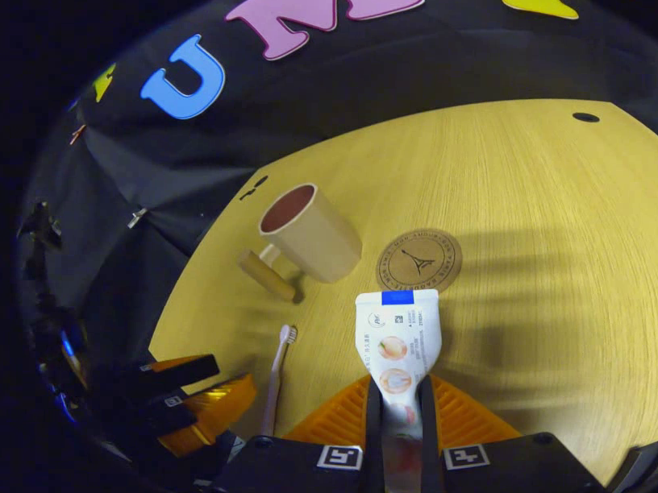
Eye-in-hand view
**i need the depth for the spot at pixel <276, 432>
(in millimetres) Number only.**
222

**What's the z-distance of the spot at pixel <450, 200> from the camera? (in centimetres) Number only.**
30.4

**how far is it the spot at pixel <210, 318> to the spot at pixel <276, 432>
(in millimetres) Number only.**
309

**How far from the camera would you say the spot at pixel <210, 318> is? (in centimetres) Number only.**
46.8

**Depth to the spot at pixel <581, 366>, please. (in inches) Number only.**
4.0

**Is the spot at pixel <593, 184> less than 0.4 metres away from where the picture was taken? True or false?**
True.

